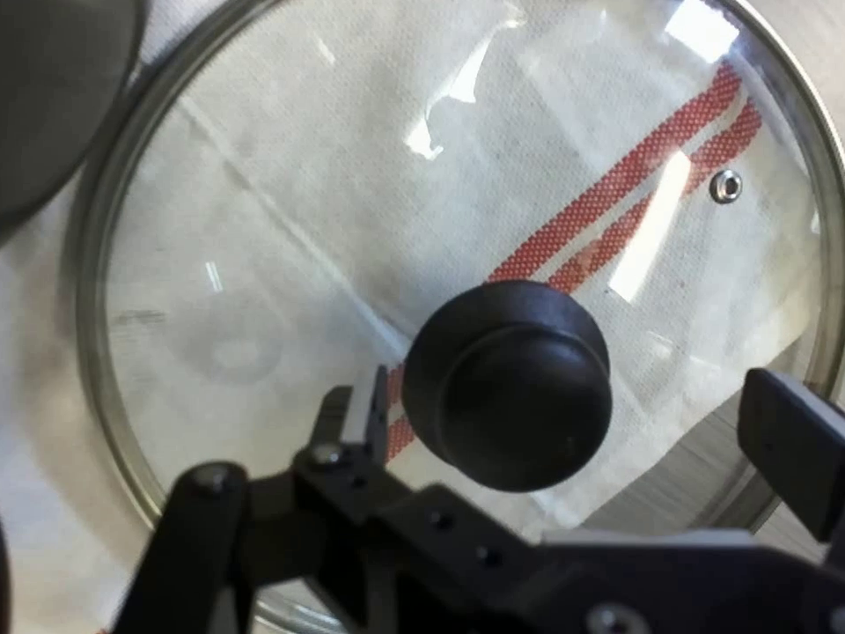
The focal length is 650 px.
**Question:** camera to the dark knob near (506, 379) distance pls
A rough figure will do.
**Answer:** ~15 cm

**Question:** How wide does the hand have to open to take the dark knob near (506, 379)? A rough figure will do.
**Answer:** ~5 cm

